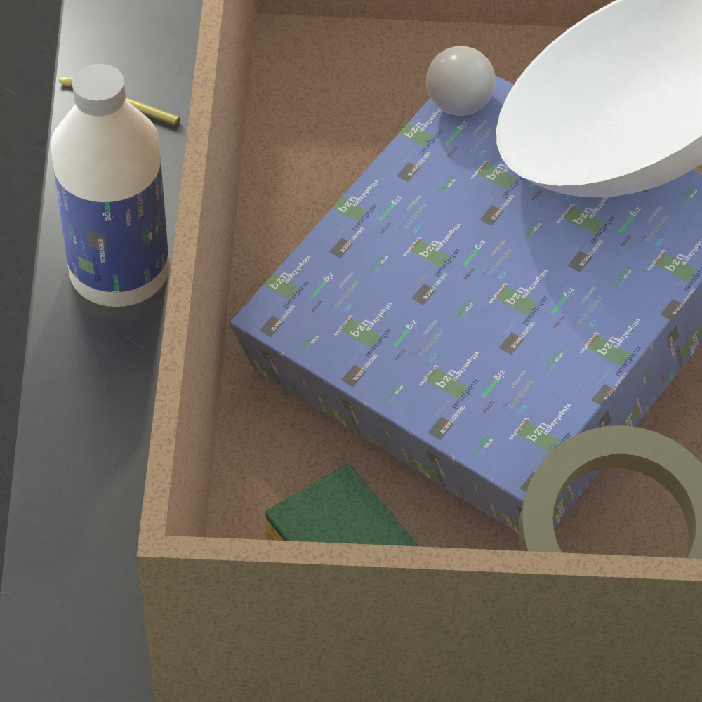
Query: please estimate depth for the box at (x=481, y=309)
Result: Around 114.4 centimeters
Query: how far away is the box at (x=481, y=309) from the bottle at (x=110, y=192)
Result: Around 23.3 centimeters
Query: Which object lies further away from the lens, the spot at (x=262, y=92) or the spot at (x=644, y=312)?
Result: The spot at (x=262, y=92)
Query: I want to know how far the ball at (x=460, y=81) is from the spot at (x=262, y=92).
Result: Around 22.4 centimeters
Query: What's the depth of the ball at (x=460, y=81) in this frame?
Result: Around 119.2 centimeters
Query: Give me the depth of the bottle at (x=110, y=192).
Result: Around 117.2 centimeters
Query: If I drew a straight line from the spot at (x=613, y=484) to the spot at (x=62, y=385), how long would it be?
Result: Around 34.5 centimeters
Query: What's the distance to the spot at (x=682, y=260) from the camera position?
Result: Around 112.9 centimeters
